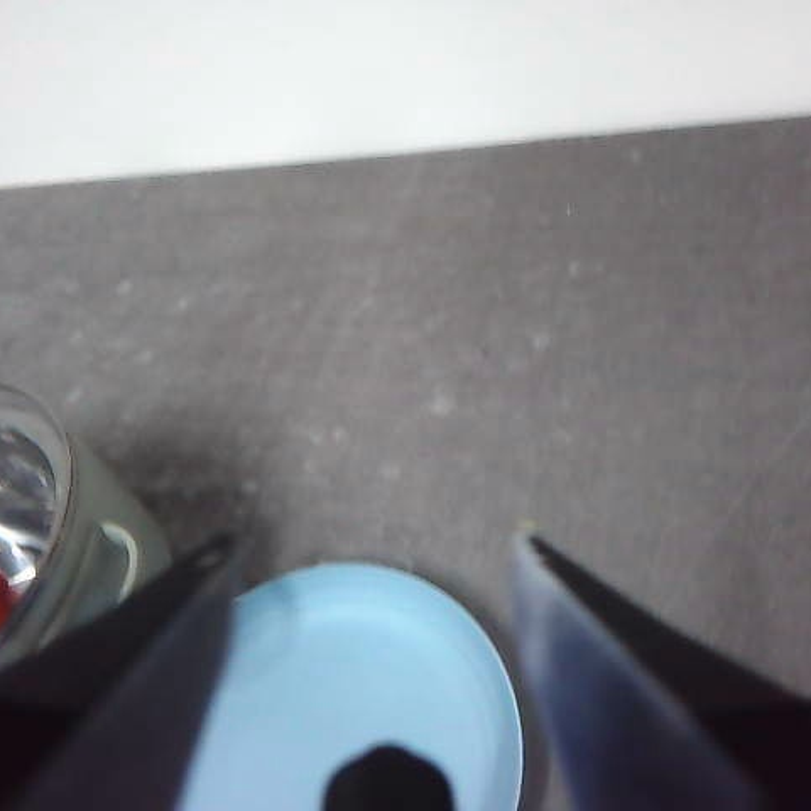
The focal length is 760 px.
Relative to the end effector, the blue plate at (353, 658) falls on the left.
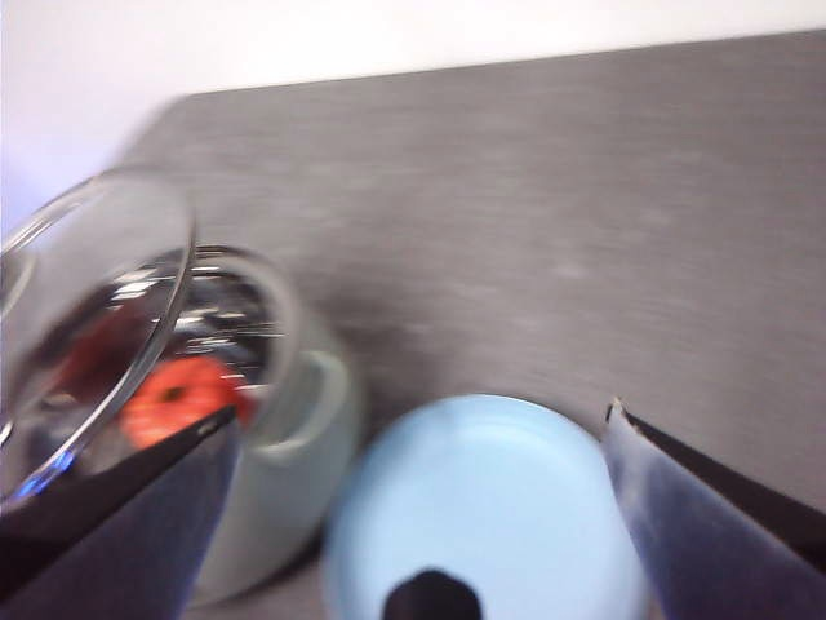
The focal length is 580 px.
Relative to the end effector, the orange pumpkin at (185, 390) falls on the left.
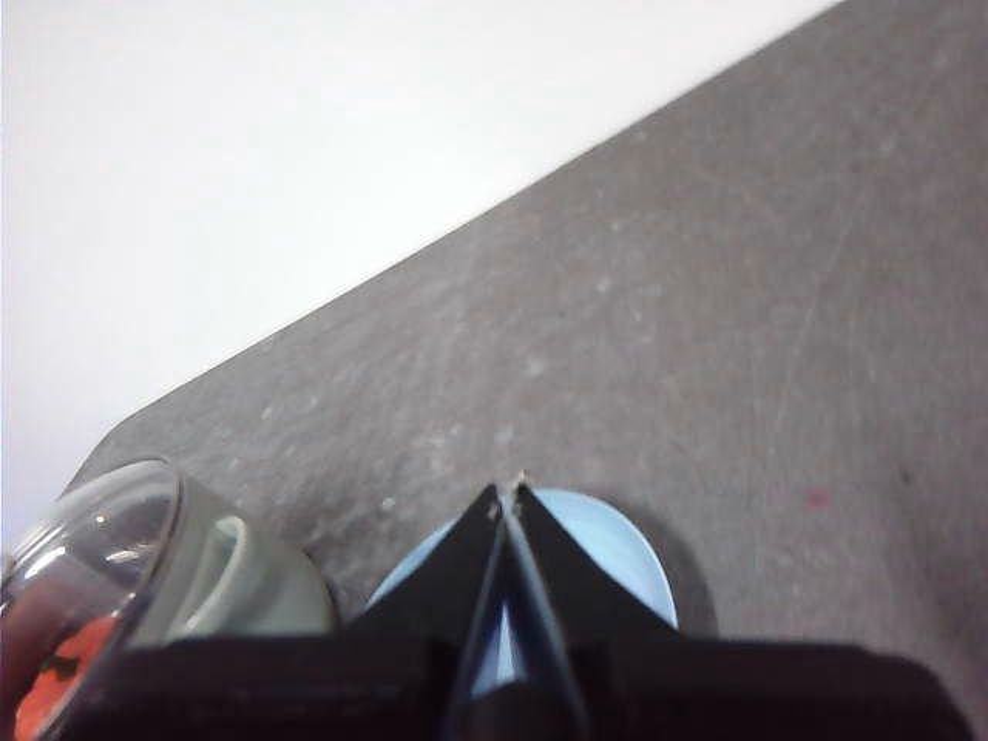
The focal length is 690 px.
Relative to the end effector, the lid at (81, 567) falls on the left.
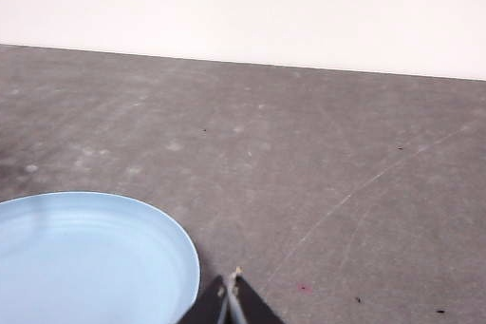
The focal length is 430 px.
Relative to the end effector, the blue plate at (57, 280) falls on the left.
